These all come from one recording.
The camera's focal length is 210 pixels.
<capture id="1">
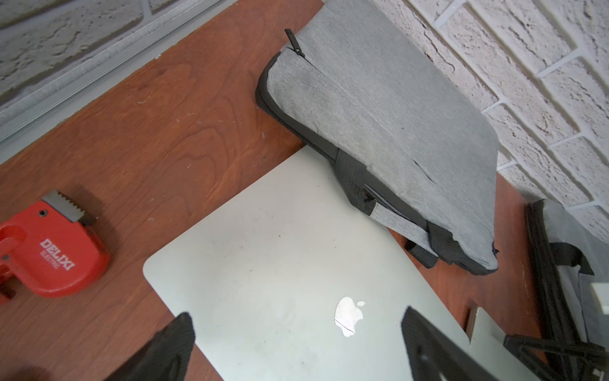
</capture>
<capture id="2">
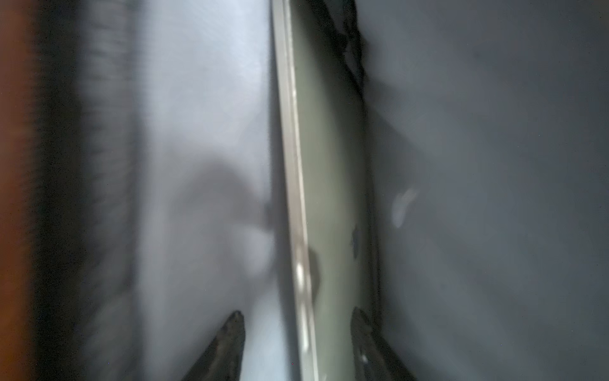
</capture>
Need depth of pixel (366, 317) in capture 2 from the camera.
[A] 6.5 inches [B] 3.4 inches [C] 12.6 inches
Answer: B
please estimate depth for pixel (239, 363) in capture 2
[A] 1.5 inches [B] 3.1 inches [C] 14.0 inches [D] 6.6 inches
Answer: B
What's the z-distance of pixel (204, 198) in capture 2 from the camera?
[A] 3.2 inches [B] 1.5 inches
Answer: A
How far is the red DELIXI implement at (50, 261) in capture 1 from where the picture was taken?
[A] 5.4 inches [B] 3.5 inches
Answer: A
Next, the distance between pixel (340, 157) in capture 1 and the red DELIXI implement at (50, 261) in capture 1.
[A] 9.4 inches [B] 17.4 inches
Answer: A
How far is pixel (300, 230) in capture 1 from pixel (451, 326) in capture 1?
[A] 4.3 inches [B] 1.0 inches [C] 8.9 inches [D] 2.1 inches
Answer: C
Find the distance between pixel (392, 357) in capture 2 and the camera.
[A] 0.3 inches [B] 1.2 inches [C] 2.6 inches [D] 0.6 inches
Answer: C
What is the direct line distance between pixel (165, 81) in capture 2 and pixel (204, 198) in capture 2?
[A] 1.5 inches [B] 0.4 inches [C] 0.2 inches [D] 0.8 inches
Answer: A
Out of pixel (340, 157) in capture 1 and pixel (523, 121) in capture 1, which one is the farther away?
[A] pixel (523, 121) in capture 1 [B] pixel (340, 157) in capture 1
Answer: A
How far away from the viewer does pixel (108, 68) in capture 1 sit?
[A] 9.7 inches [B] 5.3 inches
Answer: A
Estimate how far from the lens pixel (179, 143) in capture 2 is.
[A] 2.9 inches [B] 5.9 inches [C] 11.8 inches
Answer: A
